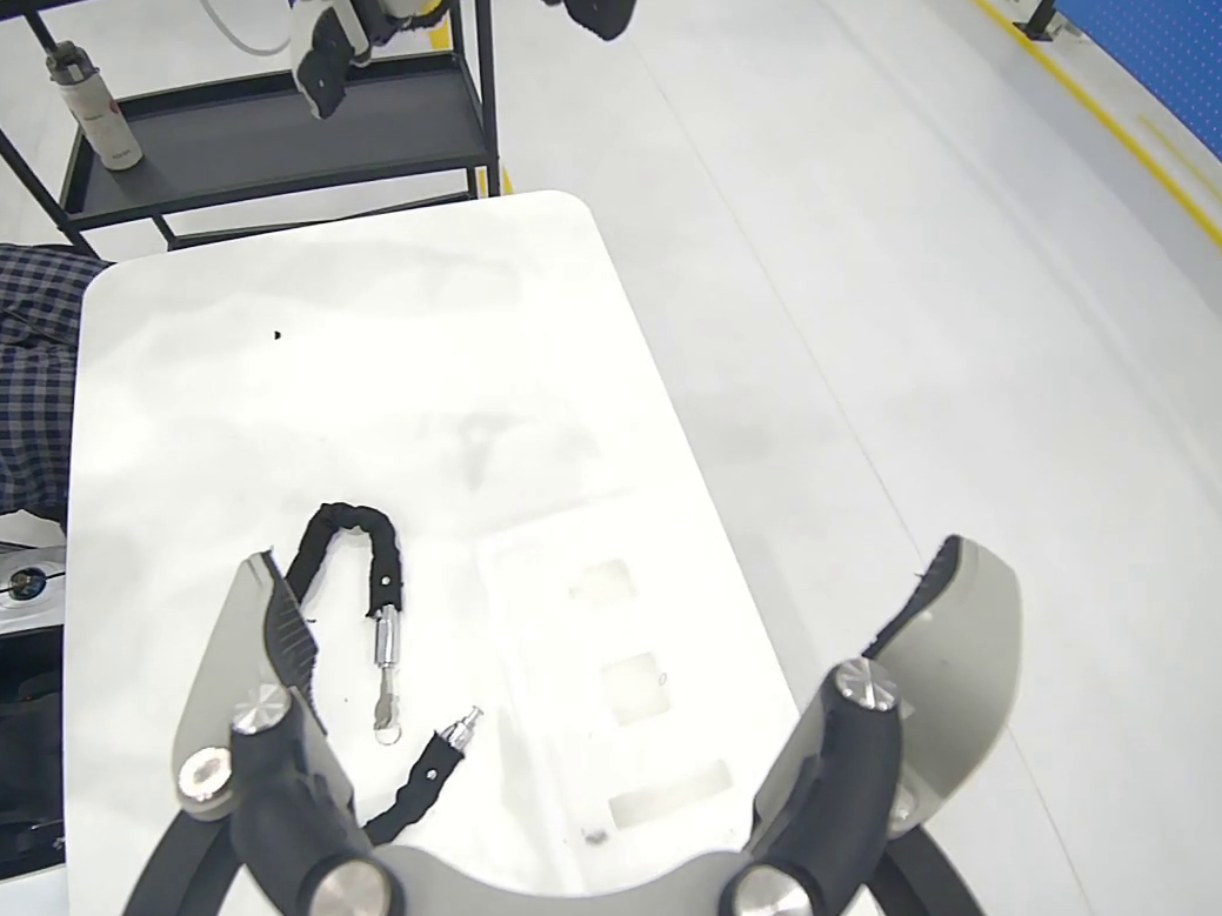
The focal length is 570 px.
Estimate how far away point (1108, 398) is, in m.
1.423
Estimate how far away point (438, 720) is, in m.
0.466
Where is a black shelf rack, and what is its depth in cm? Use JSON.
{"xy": [260, 148], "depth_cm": 96.8}
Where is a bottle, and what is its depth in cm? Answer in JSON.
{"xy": [97, 118], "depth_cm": 83.6}
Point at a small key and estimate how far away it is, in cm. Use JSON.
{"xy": [388, 715], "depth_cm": 46.4}
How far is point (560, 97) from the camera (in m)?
1.759
